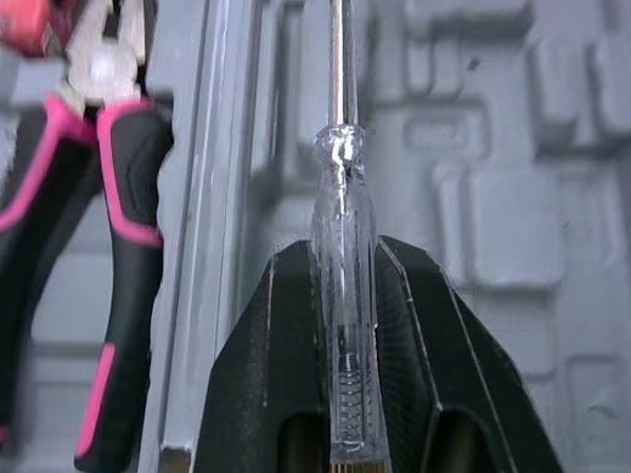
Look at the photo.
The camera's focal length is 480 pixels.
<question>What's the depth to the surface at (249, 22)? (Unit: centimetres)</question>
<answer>about 13.2 cm</answer>
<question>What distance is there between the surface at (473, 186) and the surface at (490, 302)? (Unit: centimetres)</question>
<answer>about 3.0 cm</answer>
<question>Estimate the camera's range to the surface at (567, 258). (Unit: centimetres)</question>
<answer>about 12.3 cm</answer>
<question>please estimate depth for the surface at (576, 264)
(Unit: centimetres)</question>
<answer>about 12.2 cm</answer>
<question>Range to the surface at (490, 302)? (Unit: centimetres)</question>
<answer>about 12.1 cm</answer>
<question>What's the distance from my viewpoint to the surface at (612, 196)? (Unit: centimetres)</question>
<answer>about 12.8 cm</answer>
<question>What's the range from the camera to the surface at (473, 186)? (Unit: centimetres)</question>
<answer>about 12.4 cm</answer>
